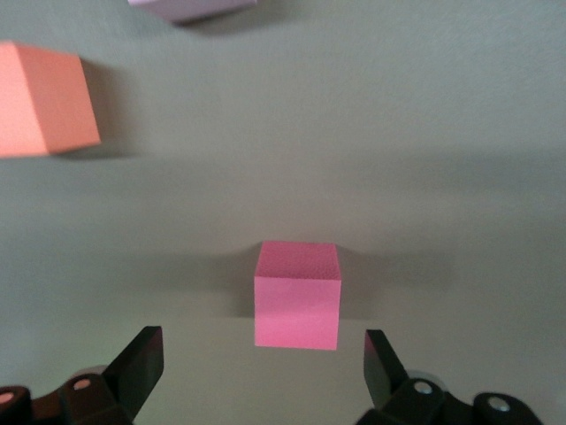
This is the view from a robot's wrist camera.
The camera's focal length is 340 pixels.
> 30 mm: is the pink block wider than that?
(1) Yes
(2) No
(1) Yes
